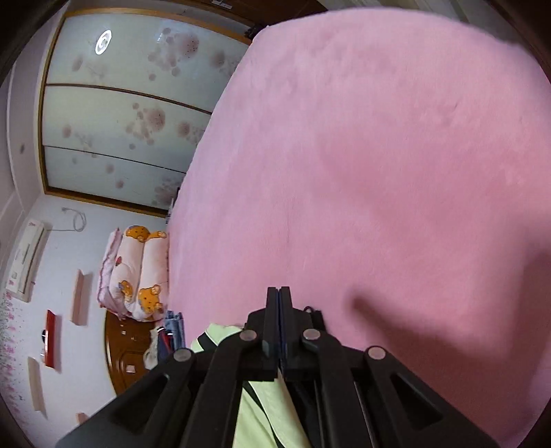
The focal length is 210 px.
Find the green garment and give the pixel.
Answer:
(265, 408)

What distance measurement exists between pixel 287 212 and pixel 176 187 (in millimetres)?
2251

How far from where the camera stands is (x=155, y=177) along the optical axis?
1.937 metres

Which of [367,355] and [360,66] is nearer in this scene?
[367,355]

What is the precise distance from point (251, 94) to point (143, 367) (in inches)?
73.28

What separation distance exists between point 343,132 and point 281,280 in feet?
0.570

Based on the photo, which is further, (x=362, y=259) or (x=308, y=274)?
(x=308, y=274)

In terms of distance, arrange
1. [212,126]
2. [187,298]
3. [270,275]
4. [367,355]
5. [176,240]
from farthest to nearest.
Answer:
[176,240] → [212,126] → [187,298] → [270,275] → [367,355]

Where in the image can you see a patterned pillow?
[138, 272]

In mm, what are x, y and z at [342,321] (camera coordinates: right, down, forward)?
(53, 68, 156)

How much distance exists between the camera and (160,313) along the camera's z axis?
1266 millimetres

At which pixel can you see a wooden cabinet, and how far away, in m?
(127, 355), 1.164 m

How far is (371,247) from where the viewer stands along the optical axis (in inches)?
5.82

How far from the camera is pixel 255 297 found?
0.280m

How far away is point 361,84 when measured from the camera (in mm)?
168

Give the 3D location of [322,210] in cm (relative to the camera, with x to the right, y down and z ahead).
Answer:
(4.3, -2.6, 20.0)

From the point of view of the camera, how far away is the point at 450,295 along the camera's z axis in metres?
0.091

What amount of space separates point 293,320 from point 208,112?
1.954 meters

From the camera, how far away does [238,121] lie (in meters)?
0.518

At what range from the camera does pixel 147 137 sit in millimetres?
1542
